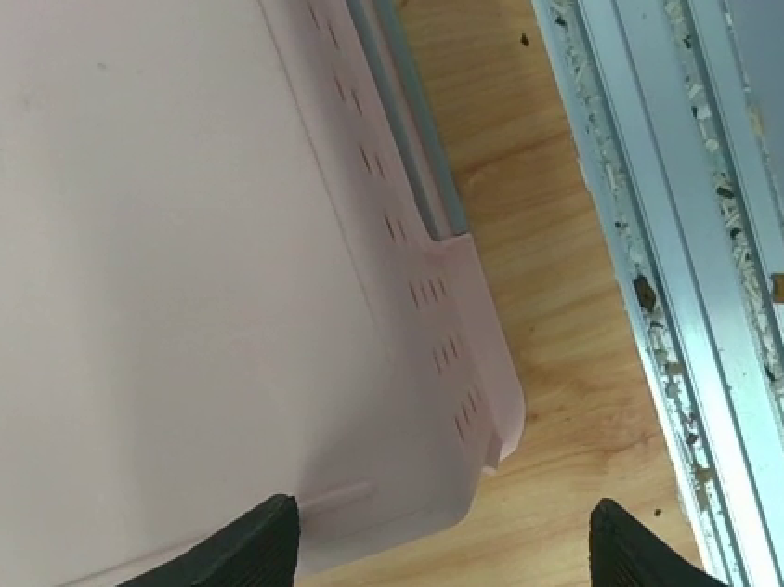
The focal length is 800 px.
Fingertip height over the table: 8.7 centimetres.
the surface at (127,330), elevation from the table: 8.3 centimetres.
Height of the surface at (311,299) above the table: 8.4 centimetres.
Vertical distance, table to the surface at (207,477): 8.4 centimetres.
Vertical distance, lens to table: 23.1 centimetres.
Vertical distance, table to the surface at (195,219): 8.3 centimetres.
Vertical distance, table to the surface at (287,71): 8.3 centimetres.
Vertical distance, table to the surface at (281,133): 8.4 centimetres.
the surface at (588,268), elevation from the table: 0.0 centimetres.
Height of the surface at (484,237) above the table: 0.0 centimetres.
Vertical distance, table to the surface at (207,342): 8.3 centimetres.
